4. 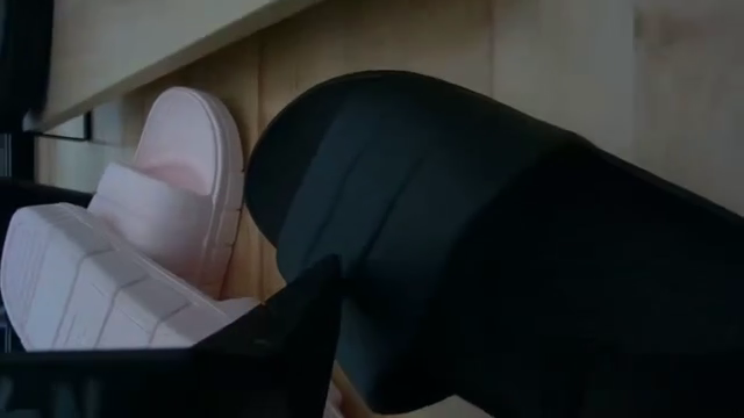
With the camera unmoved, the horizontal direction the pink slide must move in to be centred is right.
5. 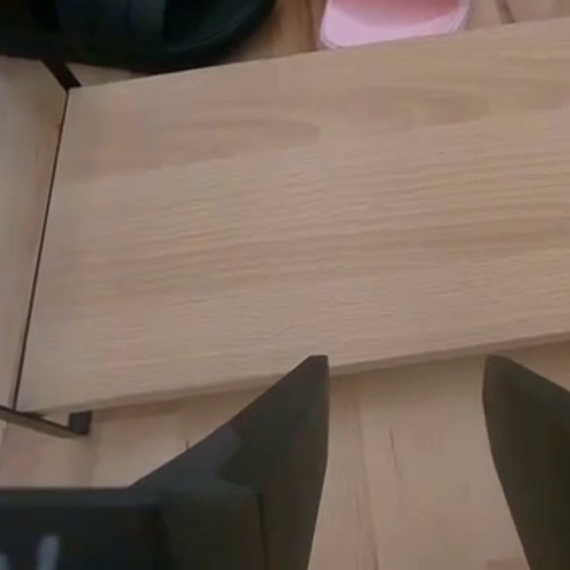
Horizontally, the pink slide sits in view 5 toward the right.
